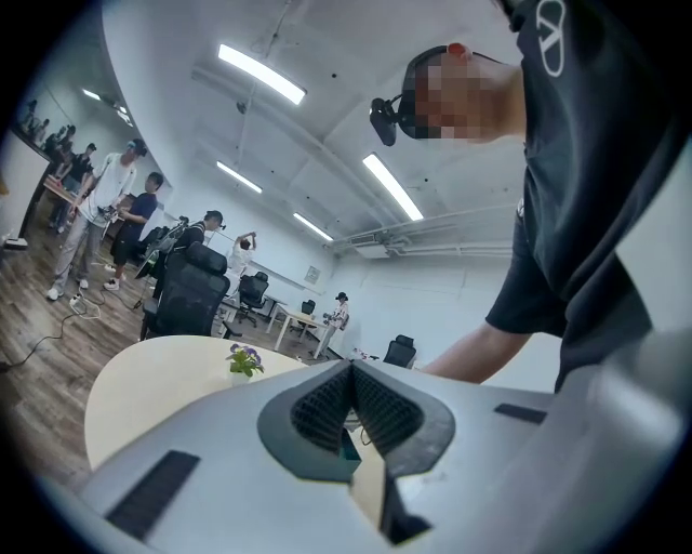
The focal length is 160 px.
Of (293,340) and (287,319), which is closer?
(287,319)

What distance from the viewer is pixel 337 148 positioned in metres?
2.532

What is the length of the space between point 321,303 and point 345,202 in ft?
11.715

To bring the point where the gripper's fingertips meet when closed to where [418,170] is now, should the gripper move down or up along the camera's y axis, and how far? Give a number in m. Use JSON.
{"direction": "up", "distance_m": 1.936}

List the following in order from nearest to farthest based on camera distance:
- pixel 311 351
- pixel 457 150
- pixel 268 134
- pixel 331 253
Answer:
pixel 457 150 → pixel 268 134 → pixel 311 351 → pixel 331 253

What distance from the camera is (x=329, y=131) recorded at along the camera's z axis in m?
2.236

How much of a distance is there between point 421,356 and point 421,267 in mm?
1909

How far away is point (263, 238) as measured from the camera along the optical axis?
4594 mm

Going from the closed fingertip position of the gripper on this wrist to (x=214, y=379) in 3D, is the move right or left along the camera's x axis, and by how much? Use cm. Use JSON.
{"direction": "left", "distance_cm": 44.8}

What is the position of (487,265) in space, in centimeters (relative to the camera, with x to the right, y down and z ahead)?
(255.9, -23.6, 246.5)

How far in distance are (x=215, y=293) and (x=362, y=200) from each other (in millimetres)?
3114

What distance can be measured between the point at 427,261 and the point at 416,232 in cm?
70.2

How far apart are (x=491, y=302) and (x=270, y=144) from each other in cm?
521.3

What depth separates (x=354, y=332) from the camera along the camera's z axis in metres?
4.178

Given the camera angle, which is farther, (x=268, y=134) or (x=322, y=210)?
(x=322, y=210)

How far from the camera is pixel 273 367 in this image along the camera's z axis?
0.710 metres

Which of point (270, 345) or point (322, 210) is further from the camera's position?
point (322, 210)

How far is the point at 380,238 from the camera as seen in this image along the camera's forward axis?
3832mm

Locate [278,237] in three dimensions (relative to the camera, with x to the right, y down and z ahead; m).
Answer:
(-2.216, -1.308, 4.886)

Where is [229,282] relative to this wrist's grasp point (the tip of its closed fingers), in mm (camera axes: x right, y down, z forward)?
(-1008, -15, 1096)

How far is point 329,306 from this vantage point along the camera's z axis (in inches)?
214.50

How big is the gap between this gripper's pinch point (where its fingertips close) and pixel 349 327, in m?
4.457

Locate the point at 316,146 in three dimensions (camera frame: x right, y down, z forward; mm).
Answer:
(-585, -2438, 2503)

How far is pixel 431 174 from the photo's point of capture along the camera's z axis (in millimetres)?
2378

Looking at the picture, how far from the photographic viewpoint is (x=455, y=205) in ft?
8.849

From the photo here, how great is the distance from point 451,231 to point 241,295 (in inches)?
195.80

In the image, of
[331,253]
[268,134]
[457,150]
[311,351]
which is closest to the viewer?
[457,150]
